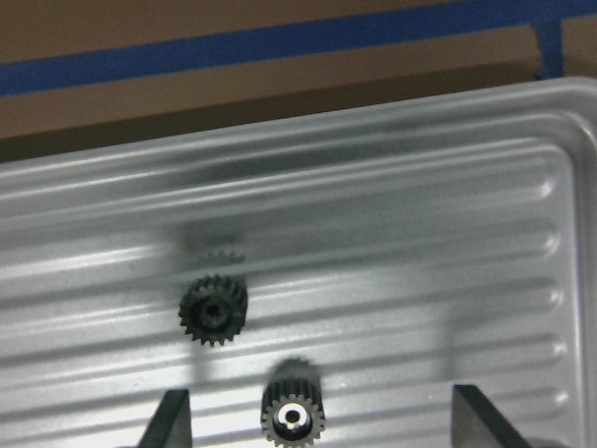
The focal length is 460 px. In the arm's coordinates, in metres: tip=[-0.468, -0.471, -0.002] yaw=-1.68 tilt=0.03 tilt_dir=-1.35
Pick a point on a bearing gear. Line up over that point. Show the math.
Bearing gear: at (293, 418)
Going straight down, the gripper lands at: (318, 400)
Offset right in the image ≈ -0.009 m
Offset up in the image ≈ -0.001 m
Image right, in the arm's axes = (cos(yaw), sin(yaw)) = (cos(-1.68), sin(-1.68)) = (-0.109, -0.994)
Image up, in the arm's axes = (-sin(yaw), cos(yaw)) = (0.994, -0.109)
Move = offset right * image right + offset up * image up = -0.009 * (-0.109, -0.994) + (-0.001) * (0.994, -0.109) = (0.000, 0.009) m
Goal = tip + move = (-0.468, -0.471) + (0.000, 0.009) = (-0.468, -0.462) m
Length of the move = sqrt(0.000^2 + 0.009^2) = 0.009 m
Lined up to begin with (within 0.02 m)? 0.009 < 0.02, so yes
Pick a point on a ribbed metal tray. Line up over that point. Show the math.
Ribbed metal tray: at (410, 196)
Going straight down, the gripper lands at: (318, 400)
Offset right in the image ≈ 0.030 m
Offset up in the image ≈ 0.071 m
Image right, in the arm's axes = (cos(yaw), sin(yaw)) = (cos(-1.68), sin(-1.68)) = (-0.109, -0.994)
Image up, in the arm's axes = (-sin(yaw), cos(yaw)) = (0.994, -0.109)
Move = offset right * image right + offset up * image up = 0.030 * (-0.109, -0.994) + 0.071 * (0.994, -0.109) = (0.067, -0.038) m
Goal = tip + move = (-0.468, -0.471) + (0.067, -0.038) = (-0.401, -0.509) m
Length of the move = sqrt(0.067^2 + (-0.038)^2) = 0.077 m
Lined up to begin with (within 0.02 m)? 0.077 >= 0.02, so no
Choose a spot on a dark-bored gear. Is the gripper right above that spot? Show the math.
Dark-bored gear: at (212, 309)
Going straight down, the gripper lands at: (318, 400)
Offset right in the image ≈ -0.034 m
Offset up in the image ≈ 0.036 m
Image right, in the arm's axes = (cos(yaw), sin(yaw)) = (cos(-1.68), sin(-1.68)) = (-0.109, -0.994)
Image up, in the arm's axes = (-sin(yaw), cos(yaw)) = (0.994, -0.109)
Move = offset right * image right + offset up * image up = -0.034 * (-0.109, -0.994) + 0.036 * (0.994, -0.109) = (0.039, 0.030) m
Goal = tip + move = (-0.468, -0.471) + (0.039, 0.030) = (-0.429, -0.441) m
Length of the move = sqrt(0.039^2 + 0.030^2) = 0.049 m
Lined up (within 0.02 m)? 0.049 >= 0.02, so no
